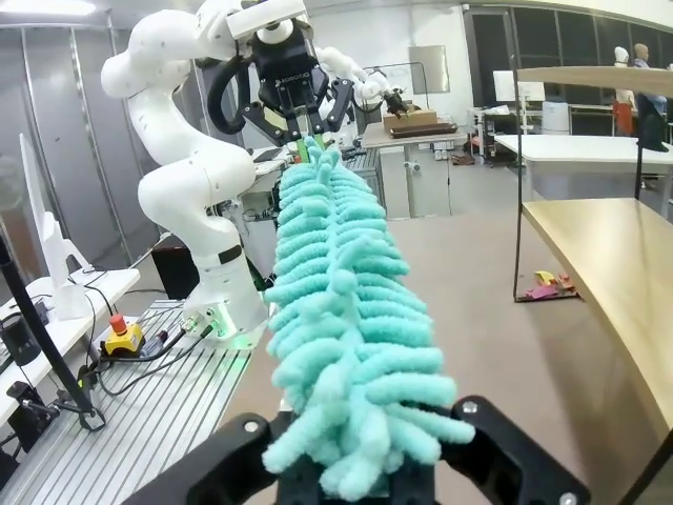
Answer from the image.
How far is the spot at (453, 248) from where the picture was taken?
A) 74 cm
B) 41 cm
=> A
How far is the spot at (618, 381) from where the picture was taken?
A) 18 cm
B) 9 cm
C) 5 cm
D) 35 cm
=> D
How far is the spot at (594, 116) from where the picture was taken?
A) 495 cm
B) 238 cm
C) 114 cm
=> A
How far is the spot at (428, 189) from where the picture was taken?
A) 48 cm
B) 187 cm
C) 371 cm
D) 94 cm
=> C
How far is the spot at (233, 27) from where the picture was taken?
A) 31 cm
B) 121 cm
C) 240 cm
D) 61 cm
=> A
